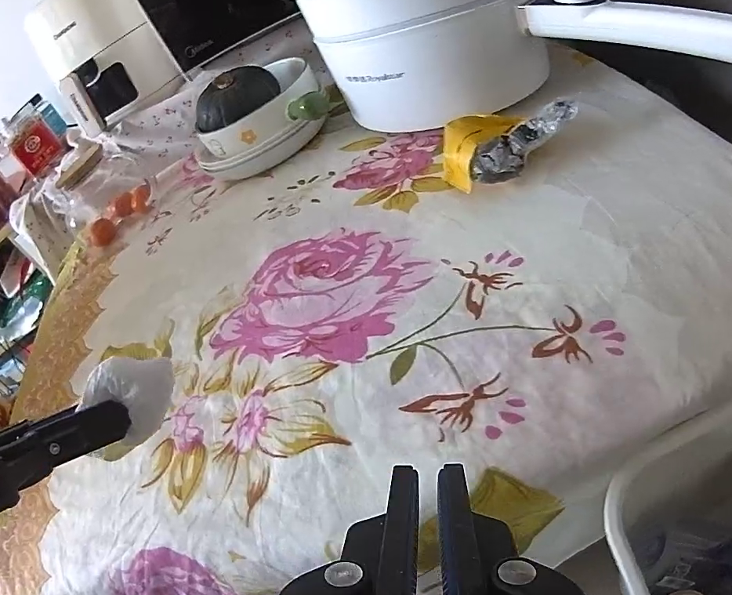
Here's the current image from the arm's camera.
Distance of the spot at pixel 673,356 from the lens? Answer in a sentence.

Looking through the camera, the spot at pixel 673,356 is about 0.203 m away.

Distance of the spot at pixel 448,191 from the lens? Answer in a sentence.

Looking through the camera, the spot at pixel 448,191 is about 0.366 m away.

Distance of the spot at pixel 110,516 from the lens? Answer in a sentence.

Looking through the camera, the spot at pixel 110,516 is about 0.292 m away.

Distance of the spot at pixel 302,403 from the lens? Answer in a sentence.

Looking through the camera, the spot at pixel 302,403 is about 0.283 m away.

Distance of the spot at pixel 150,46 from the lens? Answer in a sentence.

Looking through the camera, the spot at pixel 150,46 is about 0.636 m away.

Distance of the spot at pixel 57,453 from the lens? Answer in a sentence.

Looking through the camera, the spot at pixel 57,453 is about 0.169 m away.

